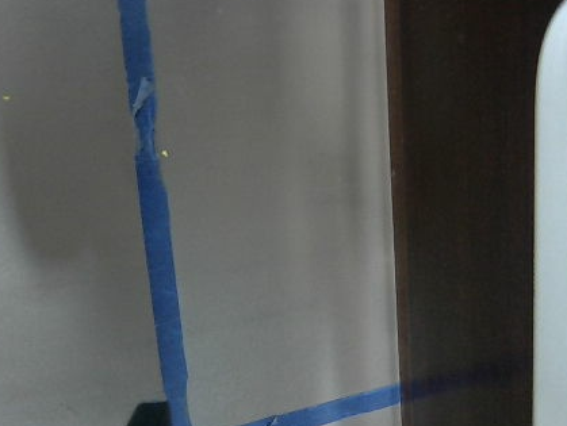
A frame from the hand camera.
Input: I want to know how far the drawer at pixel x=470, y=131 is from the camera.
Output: ~20.4 cm
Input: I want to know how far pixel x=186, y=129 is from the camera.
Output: ~24.0 cm
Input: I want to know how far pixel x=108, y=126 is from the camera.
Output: ~23.1 cm
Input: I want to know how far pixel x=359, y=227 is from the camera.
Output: ~27.1 cm
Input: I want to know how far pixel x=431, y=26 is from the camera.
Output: ~22.0 cm
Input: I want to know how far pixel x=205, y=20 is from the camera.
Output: ~23.6 cm
